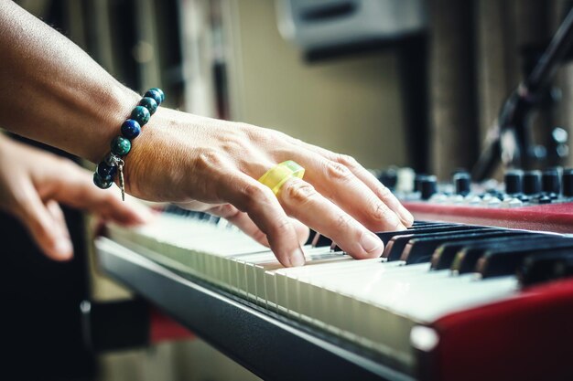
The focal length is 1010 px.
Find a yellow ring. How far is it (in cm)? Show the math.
Location: (281, 174)
Edges: (263, 184), (301, 166)
Size in pixels = sqrt((301 - 263)^2 + (184 - 166)^2) = 42 px
Physical size ≈ 2.2 cm
Distance = focal length * physical size / size in pixels = 1010 * 2.2 / 42 = 52.9 cm
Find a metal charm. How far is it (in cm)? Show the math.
Location: (122, 178)
Edges: (120, 159), (123, 200)
Size in pixels = sqrt((123 - 120)^2 + (200 - 159)^2) = 41 px
Physical size ≈ 2.3 cm
Distance = focal length * physical size / size in pixels = 1010 * 2.3 / 41 = 56.7 cm
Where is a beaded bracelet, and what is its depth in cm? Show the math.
Location: (125, 140)
Edges: (100, 187), (156, 88)
Size in pixels = sqrt((156 - 100)^2 + (187 - 88)^2) = 114 px
Physical size ≈ 6.3 cm
Distance = focal length * physical size / size in pixels = 1010 * 6.3 / 114 = 55.8 cm
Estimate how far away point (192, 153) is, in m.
0.535
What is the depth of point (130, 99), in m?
0.569
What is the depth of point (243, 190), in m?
0.508
